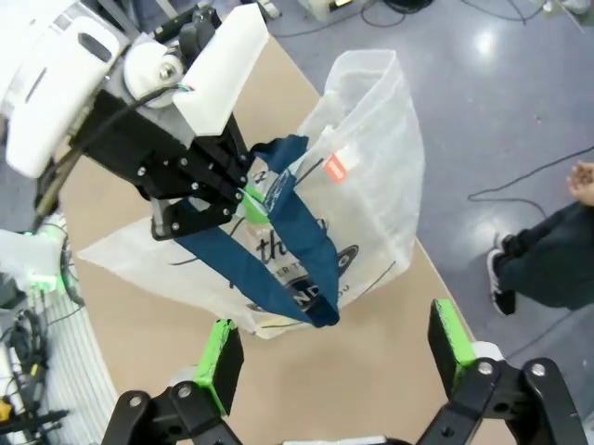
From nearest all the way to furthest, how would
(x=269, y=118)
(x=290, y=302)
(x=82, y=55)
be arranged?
(x=82, y=55) < (x=290, y=302) < (x=269, y=118)

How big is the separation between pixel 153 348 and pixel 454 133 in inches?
57.55

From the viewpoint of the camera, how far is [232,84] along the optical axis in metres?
0.14

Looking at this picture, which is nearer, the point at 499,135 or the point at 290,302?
the point at 290,302

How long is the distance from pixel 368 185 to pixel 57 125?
0.819 feet

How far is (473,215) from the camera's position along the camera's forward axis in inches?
52.01

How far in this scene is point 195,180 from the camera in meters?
0.23

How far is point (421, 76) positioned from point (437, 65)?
121 millimetres

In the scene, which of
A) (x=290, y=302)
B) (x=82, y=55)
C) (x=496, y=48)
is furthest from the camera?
(x=496, y=48)

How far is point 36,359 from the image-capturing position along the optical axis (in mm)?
726

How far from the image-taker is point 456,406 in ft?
0.23

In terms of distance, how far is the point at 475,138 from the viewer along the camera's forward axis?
1376 millimetres

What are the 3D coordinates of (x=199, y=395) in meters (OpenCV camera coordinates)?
(-0.028, 0.047, 0.085)

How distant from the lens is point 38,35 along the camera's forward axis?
9.7 centimetres

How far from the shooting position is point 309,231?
0.29m

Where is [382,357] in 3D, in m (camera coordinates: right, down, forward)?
(0.120, 0.181, 0.445)

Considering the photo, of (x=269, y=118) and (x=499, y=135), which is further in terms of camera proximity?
(x=499, y=135)

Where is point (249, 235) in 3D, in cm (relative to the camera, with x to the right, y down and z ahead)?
(-4.4, 0.6, 30.3)

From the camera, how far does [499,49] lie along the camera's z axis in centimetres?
141.5

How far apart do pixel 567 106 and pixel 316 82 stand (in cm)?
137.0

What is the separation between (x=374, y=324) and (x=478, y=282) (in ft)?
3.42

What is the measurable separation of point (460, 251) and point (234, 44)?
138.5cm

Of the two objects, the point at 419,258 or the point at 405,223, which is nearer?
the point at 405,223
